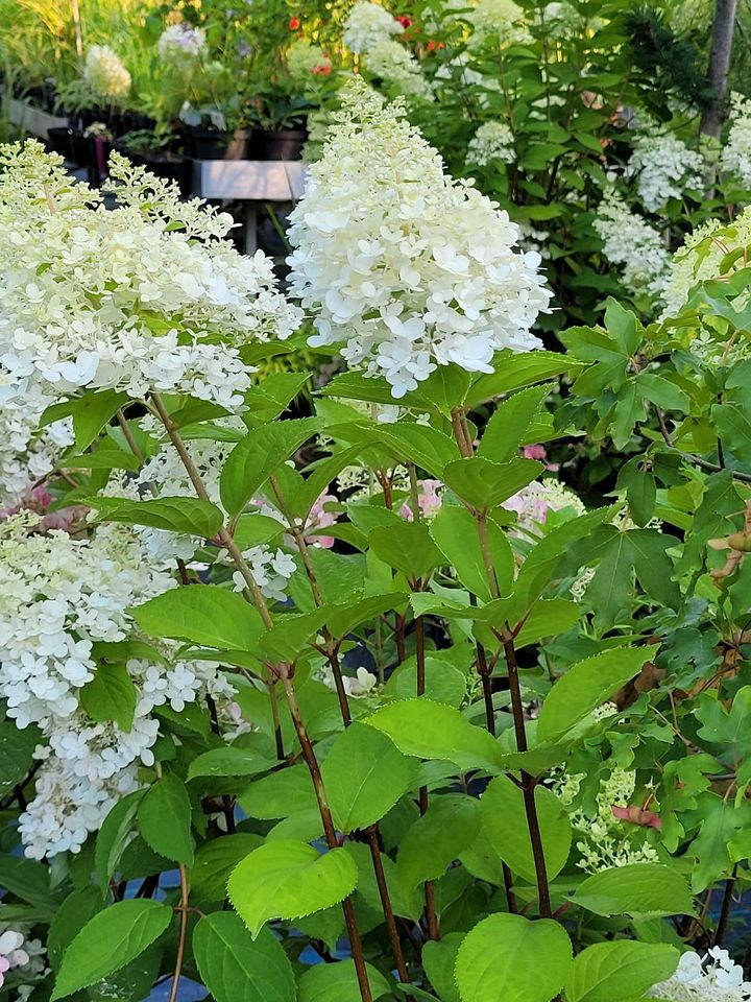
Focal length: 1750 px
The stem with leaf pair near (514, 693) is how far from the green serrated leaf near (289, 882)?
202 millimeters.
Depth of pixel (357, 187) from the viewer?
1149 millimeters.
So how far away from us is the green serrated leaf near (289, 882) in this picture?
1114 millimeters.
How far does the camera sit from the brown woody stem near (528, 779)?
1167 millimeters.
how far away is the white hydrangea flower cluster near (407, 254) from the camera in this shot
1120 millimeters.
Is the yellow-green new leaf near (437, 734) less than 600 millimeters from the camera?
Nope.
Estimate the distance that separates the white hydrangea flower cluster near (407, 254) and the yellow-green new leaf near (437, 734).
308 millimeters.
